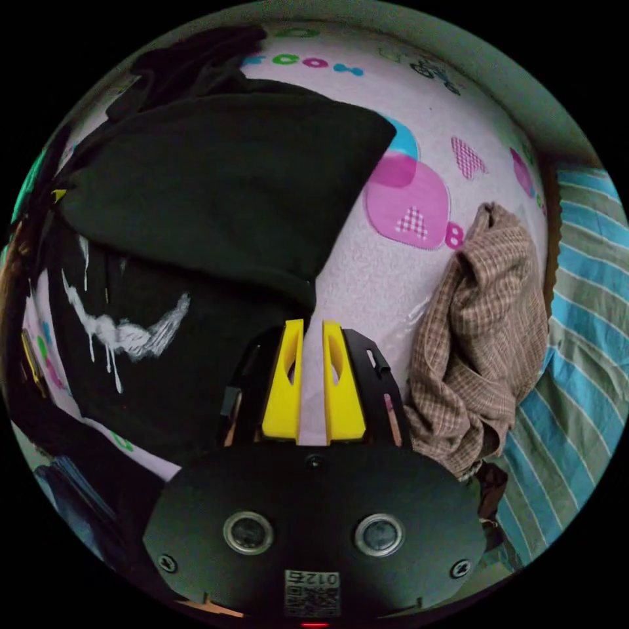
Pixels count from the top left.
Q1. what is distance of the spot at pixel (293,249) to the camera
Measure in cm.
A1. 15.3

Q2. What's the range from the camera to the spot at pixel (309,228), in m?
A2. 0.148

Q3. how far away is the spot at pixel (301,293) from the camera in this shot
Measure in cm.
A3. 16.0

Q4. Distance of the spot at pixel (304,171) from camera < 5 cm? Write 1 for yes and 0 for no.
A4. 0

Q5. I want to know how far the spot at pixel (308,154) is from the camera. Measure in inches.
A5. 4.9

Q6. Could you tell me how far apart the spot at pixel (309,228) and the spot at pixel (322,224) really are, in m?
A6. 0.012

